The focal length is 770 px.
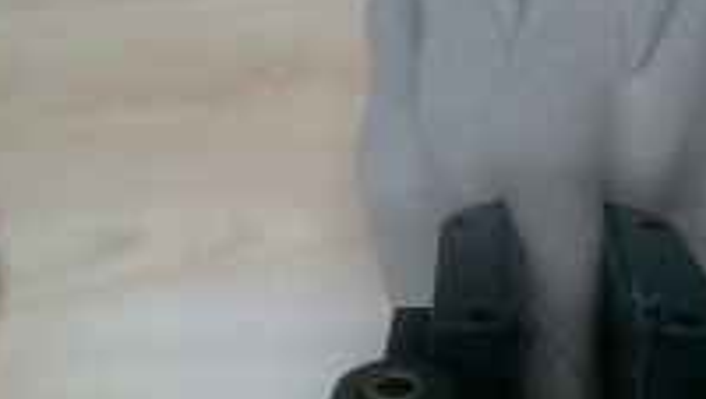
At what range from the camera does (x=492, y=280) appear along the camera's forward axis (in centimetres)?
8.4

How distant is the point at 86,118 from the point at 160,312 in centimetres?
8.7

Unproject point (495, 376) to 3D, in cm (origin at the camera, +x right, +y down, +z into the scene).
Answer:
(1.5, 1.8, 7.6)

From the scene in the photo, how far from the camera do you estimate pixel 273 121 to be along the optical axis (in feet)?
0.81

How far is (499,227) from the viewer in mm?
94

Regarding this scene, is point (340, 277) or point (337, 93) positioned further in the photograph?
point (337, 93)

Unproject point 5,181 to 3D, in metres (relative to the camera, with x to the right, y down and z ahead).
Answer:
(-0.109, -0.005, 0.266)

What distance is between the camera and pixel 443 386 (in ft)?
0.23

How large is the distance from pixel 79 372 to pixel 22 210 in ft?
0.22

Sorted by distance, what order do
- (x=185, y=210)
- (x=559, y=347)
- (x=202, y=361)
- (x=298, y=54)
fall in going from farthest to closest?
(x=298, y=54)
(x=185, y=210)
(x=202, y=361)
(x=559, y=347)

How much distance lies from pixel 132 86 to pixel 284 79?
5.5 centimetres

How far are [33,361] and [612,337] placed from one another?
177 mm

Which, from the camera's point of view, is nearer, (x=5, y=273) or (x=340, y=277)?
(x=340, y=277)

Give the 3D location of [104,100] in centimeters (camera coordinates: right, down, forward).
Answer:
(-8.2, -3.3, 27.5)

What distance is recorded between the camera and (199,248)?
0.23 m

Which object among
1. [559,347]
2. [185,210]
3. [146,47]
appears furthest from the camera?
[146,47]

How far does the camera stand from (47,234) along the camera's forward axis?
247 millimetres

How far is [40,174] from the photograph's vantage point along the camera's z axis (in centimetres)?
26.3

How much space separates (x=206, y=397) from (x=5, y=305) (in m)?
0.07

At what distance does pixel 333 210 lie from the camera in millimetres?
220

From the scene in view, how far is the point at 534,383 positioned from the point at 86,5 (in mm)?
268

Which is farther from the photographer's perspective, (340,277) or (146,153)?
(146,153)

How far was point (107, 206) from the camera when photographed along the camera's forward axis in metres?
0.25
